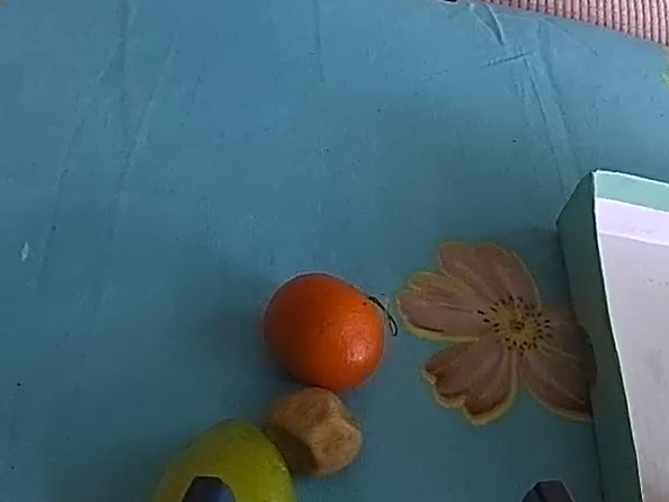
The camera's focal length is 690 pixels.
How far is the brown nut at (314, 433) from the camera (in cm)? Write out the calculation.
Physical span: about 2.6 cm
Endpoints: (287, 392), (340, 472)
Apparent span = sqrt((340 - 287)^2 + (472 - 392)^2) = 96 px
Depth = focal length * physical span / apparent span = 690 * 2.6 / 96 = 18.7 cm
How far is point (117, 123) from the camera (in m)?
0.24
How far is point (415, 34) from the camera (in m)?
0.31
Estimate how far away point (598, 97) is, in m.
0.32
